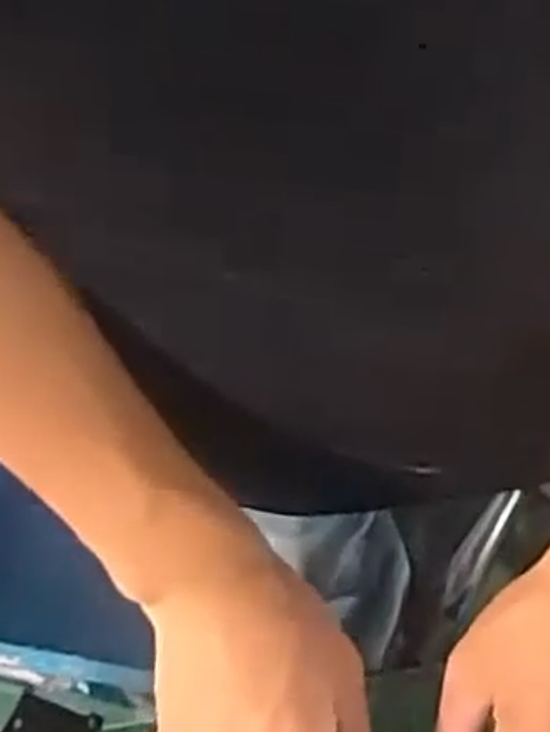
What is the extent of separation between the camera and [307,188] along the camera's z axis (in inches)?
14.60

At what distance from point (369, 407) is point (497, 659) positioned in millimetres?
121

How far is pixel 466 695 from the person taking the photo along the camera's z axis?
0.43 metres

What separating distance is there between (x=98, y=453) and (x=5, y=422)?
0.110ft

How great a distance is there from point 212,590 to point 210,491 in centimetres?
3.8

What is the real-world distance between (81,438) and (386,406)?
11.2 cm

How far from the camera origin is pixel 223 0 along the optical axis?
0.34 m

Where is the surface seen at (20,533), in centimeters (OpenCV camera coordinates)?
(-32.3, 21.7, 140.3)

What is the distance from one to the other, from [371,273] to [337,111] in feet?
0.18

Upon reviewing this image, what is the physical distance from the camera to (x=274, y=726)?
1.292 feet

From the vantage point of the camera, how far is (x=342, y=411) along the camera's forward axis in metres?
0.40

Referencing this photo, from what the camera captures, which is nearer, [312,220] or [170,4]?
[170,4]

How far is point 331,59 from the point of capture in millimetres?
357

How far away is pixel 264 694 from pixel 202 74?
0.729 ft

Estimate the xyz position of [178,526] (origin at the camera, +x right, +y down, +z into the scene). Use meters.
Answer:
(-0.036, 0.061, 0.405)

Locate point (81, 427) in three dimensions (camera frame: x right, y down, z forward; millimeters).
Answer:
(-69, 23, 397)

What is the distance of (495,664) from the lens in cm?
42.3

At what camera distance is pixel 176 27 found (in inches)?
13.44

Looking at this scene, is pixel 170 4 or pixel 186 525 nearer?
pixel 170 4

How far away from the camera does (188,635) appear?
1.387 ft
